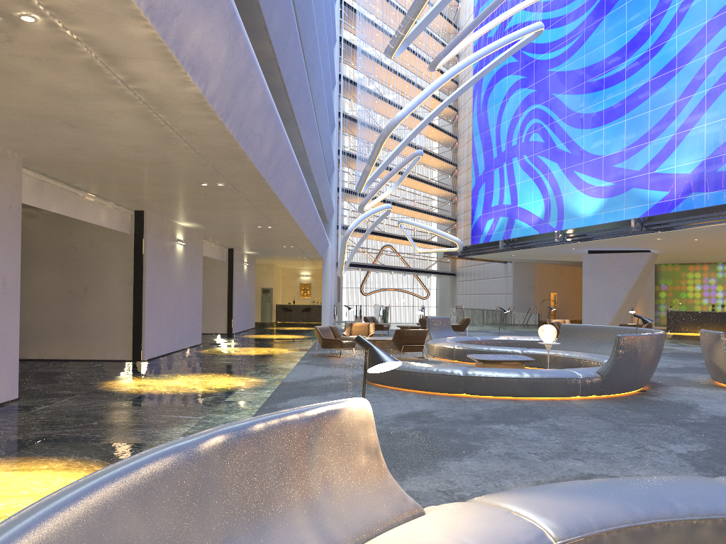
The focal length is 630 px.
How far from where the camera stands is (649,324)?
22295 millimetres

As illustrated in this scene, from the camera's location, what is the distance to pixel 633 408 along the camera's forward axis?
878 cm

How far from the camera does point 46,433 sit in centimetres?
677

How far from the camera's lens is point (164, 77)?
5.65 meters

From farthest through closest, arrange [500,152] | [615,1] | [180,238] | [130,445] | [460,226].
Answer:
1. [460,226]
2. [500,152]
3. [615,1]
4. [180,238]
5. [130,445]

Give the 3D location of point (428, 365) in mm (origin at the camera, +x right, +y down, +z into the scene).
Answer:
(1052, 1163, 10082)

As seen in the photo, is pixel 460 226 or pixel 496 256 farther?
pixel 460 226

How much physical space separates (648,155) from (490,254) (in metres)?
13.1

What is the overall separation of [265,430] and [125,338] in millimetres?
12764

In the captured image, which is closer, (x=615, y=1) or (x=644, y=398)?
(x=644, y=398)

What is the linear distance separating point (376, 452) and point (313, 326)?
99.2ft

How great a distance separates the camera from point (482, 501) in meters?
3.39

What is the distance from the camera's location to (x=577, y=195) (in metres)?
30.2

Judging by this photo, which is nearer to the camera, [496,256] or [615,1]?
[615,1]

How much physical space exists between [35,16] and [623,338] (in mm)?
8569

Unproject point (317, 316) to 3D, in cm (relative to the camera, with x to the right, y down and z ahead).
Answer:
(-274, 137, 3766)

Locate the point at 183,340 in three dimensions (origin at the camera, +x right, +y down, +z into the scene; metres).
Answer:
(-5.03, 1.32, 17.64)

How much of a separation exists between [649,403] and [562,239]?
20.5m

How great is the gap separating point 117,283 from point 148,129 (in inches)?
305

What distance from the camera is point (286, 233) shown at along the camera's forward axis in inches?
756

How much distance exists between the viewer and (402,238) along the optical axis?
50.7 meters

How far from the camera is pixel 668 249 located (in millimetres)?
30341

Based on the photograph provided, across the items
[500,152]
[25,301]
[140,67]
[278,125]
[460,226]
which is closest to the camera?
[140,67]
